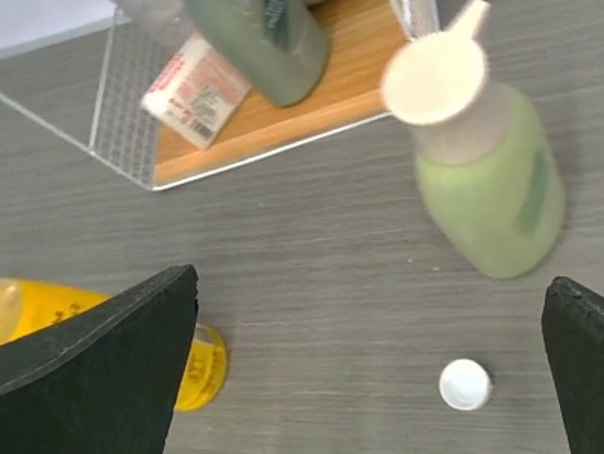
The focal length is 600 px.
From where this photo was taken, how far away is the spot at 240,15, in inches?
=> 17.3 inches, roughly.
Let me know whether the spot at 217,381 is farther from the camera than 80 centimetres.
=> No.
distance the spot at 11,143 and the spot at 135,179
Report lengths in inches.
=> The distance is about 11.1 inches.
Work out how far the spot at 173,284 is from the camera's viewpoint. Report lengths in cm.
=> Looks like 13.9 centimetres.
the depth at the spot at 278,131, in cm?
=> Around 52.5 centimetres.
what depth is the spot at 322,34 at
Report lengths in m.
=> I'd estimate 0.514 metres.
